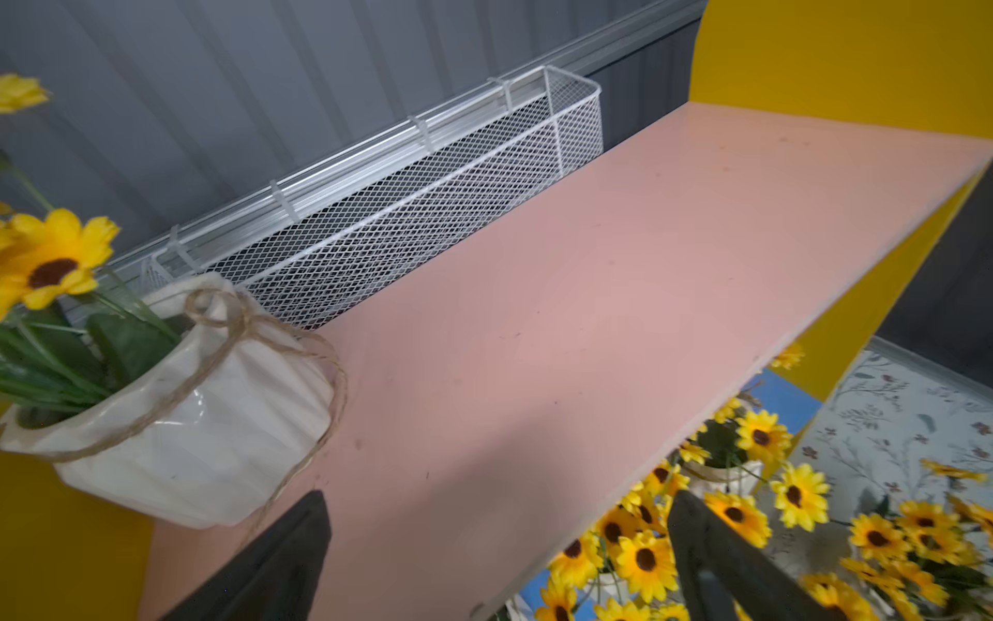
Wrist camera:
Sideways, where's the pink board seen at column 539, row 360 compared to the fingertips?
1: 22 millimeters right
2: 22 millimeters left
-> 1
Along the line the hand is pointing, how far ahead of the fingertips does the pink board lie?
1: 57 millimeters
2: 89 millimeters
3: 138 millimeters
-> 2
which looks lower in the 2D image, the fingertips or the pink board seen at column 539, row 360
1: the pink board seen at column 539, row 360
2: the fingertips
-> 2
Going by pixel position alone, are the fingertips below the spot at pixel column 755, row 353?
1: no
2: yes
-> 2
